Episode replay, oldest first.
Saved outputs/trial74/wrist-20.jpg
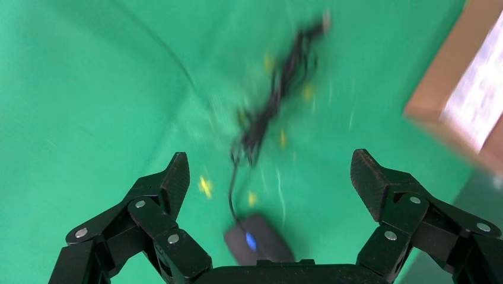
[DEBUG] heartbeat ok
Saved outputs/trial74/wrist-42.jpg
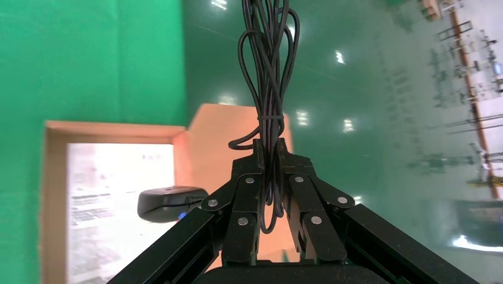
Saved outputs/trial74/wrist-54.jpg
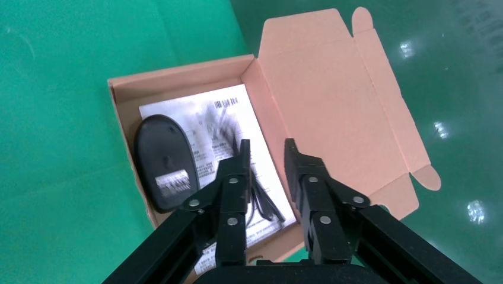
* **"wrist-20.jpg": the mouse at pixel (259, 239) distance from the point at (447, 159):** 306 mm
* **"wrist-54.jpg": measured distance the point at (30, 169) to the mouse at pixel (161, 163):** 127 mm
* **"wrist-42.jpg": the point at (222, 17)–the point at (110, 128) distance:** 367 mm
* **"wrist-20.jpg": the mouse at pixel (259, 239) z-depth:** 317 mm
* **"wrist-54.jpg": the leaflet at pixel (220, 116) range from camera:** 355 mm
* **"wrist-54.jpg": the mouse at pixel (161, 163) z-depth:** 302 mm
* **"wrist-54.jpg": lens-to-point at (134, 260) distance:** 72 mm
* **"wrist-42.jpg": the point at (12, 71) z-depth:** 325 mm
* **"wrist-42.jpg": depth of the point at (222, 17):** 577 mm
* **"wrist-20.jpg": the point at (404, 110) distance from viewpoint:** 337 mm
